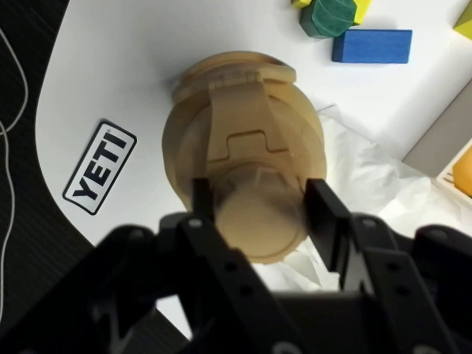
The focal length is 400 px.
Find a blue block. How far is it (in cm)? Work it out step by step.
Position in the image: (365, 46)
Opposite edges: (371, 63), (372, 30)
Size in pixels = √((372 - 371)² + (63 - 30)²) = 33 px
Actual size ≈ 2.9 cm
Distance = focal length · actual size / size in pixels = 400 · 2.9 / 33 = 35.2 cm
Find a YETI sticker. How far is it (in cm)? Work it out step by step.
Position in the image: (112, 144)
Opposite edges: (78, 206), (120, 127)
Size in pixels = √((120 - 78)² + (206 - 127)²) = 89 px
Actual size ≈ 10.1 cm
Distance = focal length · actual size / size in pixels = 400 · 10.1 / 89 = 45.4 cm
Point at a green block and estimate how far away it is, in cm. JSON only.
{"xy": [326, 20], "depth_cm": 34.5}
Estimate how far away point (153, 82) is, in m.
0.401
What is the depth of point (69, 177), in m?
0.432
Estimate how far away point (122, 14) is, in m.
0.384
